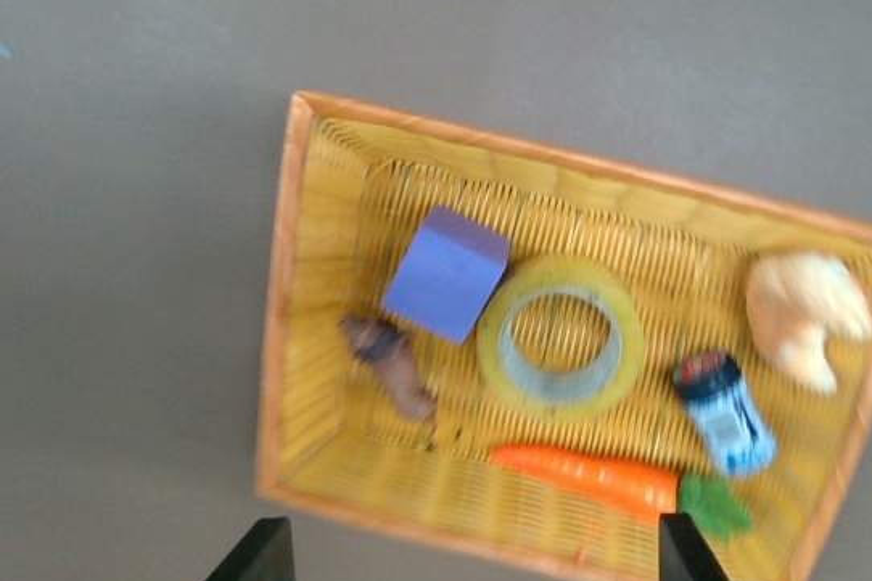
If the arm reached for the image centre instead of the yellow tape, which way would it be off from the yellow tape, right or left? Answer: left
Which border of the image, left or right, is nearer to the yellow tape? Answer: right
